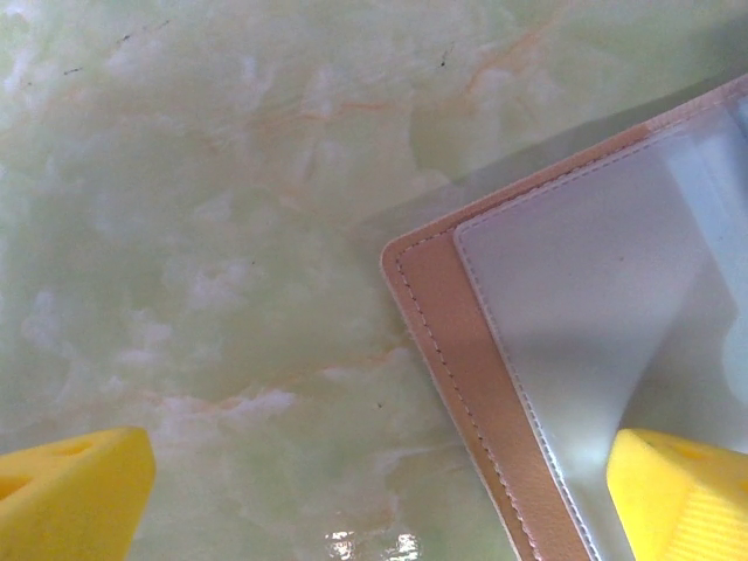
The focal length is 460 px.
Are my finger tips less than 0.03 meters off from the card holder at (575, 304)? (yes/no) No.
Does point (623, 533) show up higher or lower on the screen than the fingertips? Lower.
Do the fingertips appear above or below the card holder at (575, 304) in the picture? Below.
